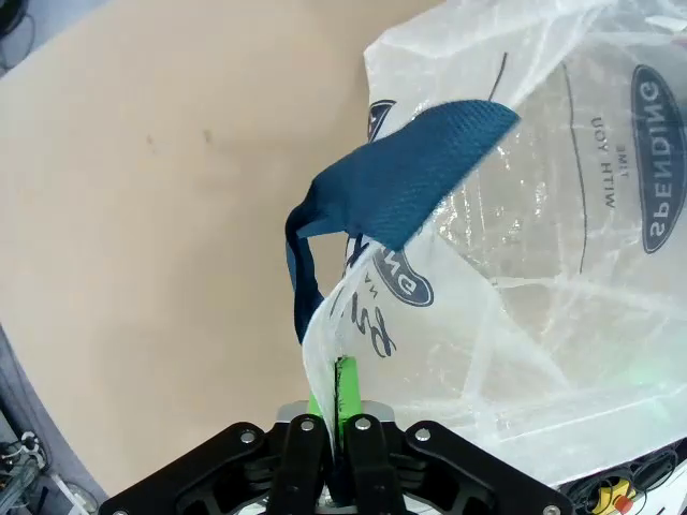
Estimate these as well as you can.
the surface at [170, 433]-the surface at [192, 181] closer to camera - The surface at [192, 181]
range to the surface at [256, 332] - 37.1 cm
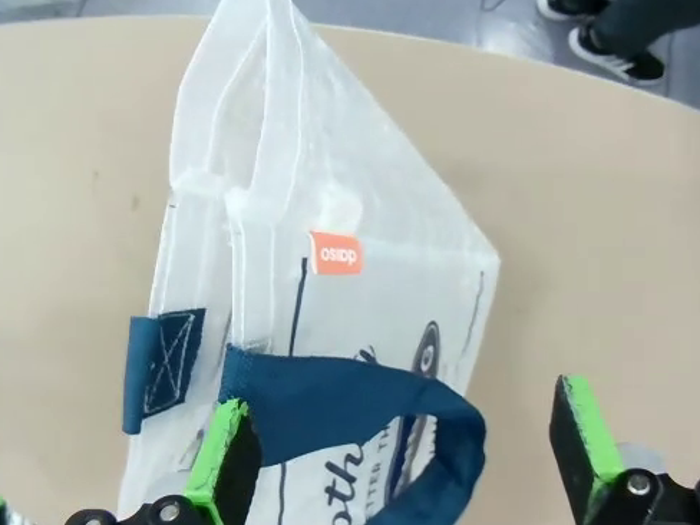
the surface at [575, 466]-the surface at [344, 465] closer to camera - The surface at [575, 466]
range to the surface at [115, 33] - 48.0 cm
